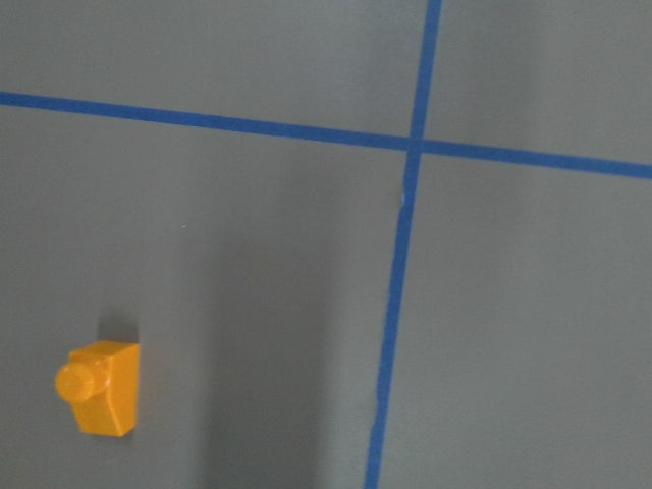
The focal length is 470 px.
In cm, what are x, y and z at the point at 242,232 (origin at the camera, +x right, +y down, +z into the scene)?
(-6.2, -0.8, 34.8)

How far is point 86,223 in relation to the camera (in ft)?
1.178

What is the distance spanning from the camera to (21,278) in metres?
0.364

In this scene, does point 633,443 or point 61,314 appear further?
point 61,314

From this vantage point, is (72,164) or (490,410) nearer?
(490,410)

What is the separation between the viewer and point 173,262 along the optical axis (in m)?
0.353

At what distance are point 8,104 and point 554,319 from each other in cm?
43.8

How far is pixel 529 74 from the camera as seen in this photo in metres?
0.329

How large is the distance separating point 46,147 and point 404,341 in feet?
1.013

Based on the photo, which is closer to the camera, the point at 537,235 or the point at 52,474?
the point at 537,235

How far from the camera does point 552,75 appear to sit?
1.076 ft

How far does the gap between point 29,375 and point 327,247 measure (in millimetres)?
253

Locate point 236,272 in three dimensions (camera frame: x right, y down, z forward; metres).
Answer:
(-0.067, 0.022, 0.349)

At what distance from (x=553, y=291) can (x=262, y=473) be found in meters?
0.247

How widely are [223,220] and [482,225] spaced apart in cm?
18.7

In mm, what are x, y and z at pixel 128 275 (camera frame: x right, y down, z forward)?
(-150, 25, 356)

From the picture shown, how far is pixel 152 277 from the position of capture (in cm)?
35.5

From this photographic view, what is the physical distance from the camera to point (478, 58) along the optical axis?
333mm

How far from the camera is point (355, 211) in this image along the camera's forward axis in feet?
1.117

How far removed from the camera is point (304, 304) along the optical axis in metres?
0.344

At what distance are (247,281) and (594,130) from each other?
26.7 centimetres
